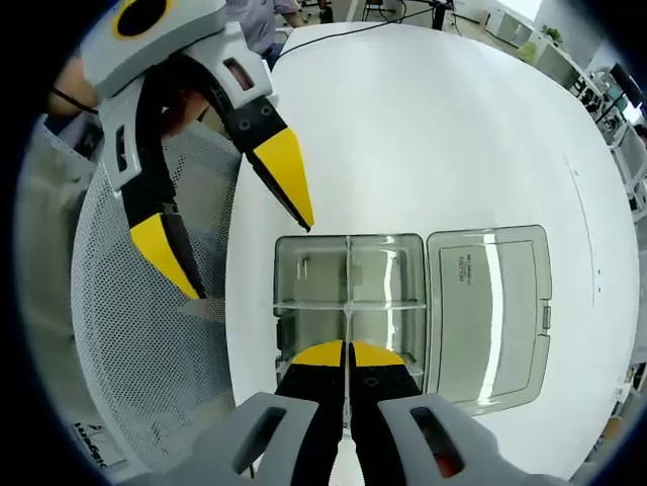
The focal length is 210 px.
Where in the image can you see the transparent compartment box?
[303,278]

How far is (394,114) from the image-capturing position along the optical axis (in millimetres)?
240

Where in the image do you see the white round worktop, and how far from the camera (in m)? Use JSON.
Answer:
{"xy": [455, 122], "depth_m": 0.233}

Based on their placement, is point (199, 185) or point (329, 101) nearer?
point (199, 185)

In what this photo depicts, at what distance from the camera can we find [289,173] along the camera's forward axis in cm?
8.9

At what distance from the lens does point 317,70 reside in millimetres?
277

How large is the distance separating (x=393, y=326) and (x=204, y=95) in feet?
0.758

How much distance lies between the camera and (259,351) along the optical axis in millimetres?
193

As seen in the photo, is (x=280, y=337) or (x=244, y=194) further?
(x=244, y=194)

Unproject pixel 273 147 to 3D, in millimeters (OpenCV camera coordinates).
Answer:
(-29, -43, 83)

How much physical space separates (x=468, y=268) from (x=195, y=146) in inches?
12.23

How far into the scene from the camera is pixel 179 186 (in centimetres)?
18.5

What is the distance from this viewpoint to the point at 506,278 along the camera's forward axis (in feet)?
0.453

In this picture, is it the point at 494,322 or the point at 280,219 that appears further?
the point at 280,219

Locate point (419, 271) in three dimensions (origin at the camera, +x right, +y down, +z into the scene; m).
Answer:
(0.062, 0.020, 0.157)

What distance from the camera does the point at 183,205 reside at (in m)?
0.192

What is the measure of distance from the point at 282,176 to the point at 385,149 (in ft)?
0.596

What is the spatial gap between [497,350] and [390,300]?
115 millimetres

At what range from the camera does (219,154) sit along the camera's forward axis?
222 mm
